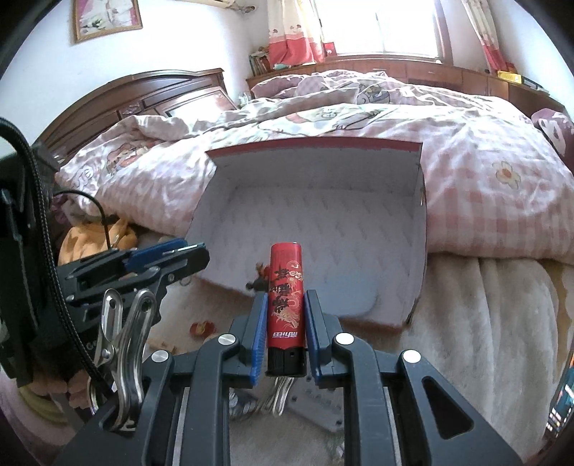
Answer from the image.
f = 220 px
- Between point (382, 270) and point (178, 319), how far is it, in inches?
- 10.3 inches
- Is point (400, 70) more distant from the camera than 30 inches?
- yep
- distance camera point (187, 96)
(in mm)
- 1274 millimeters
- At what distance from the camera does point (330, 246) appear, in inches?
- 9.9 inches
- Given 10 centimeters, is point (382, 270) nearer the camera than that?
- nope
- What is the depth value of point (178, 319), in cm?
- 25.7 centimeters
